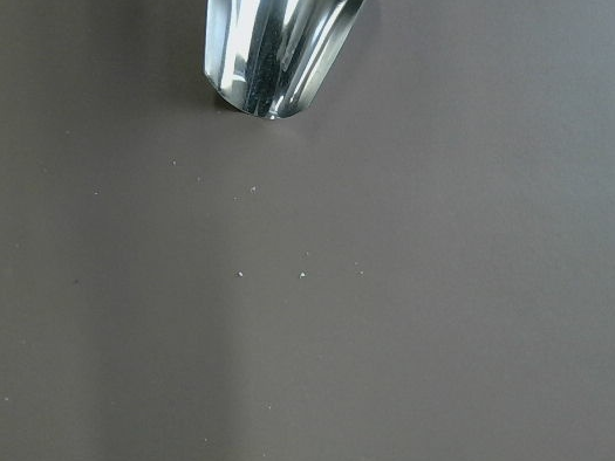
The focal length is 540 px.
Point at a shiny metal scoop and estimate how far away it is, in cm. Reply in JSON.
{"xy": [288, 7], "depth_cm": 32.3}
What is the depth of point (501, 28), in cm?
34.6
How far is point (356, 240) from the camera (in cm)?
34.7
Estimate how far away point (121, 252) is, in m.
0.349
